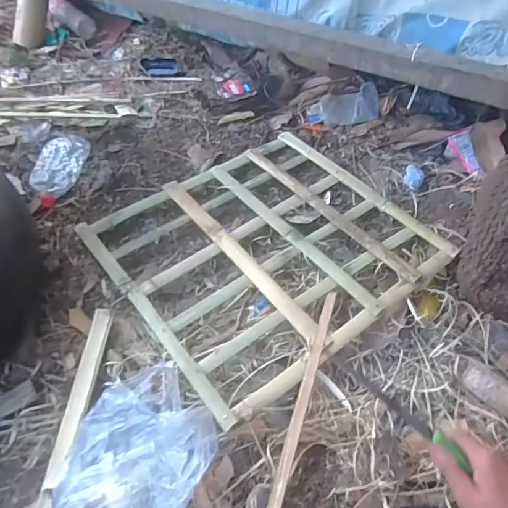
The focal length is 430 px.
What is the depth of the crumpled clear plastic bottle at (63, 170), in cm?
94.9
